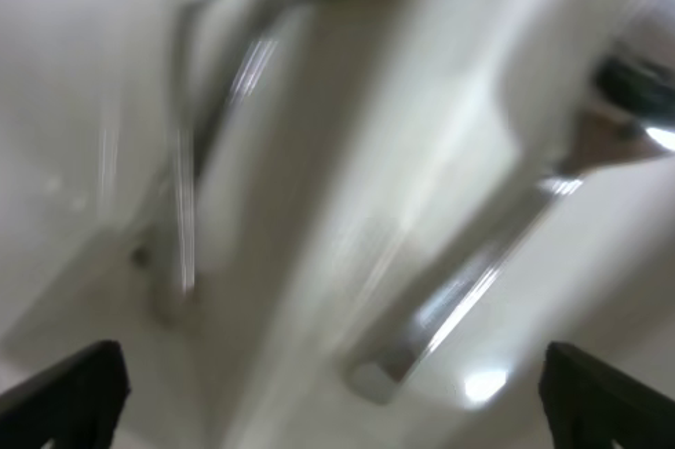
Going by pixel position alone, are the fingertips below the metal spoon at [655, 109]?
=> Yes
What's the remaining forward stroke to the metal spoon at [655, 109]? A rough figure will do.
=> 0.03 m
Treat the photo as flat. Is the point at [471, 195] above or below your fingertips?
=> Above
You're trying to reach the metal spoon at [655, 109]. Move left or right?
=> Right
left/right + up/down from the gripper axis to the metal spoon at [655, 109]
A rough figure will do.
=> 0.07 m to the right, 0.05 m up
